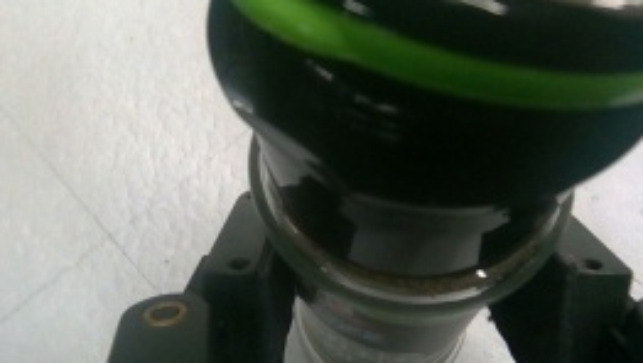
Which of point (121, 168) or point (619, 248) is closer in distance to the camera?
point (619, 248)

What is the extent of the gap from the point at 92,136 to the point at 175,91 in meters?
0.030

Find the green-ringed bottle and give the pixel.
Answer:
(438,84)

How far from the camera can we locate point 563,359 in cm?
7.0

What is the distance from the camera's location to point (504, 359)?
13.3 cm

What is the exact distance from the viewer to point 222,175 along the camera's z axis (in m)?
0.163

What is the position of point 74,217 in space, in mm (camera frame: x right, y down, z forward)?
(-72, 10, 159)

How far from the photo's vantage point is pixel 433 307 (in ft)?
0.200

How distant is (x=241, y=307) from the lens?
71 mm

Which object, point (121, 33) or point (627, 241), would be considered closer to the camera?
point (627, 241)

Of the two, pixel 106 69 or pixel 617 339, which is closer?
pixel 617 339

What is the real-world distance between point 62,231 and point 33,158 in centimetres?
3.0

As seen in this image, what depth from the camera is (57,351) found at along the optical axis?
13.9 cm

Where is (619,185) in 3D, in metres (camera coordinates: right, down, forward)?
(0.089, 0.001, 0.156)

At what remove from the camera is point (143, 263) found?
0.493 feet

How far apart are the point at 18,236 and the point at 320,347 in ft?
0.348

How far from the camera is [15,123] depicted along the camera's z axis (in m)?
0.177

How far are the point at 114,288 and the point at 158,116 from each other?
0.058 metres
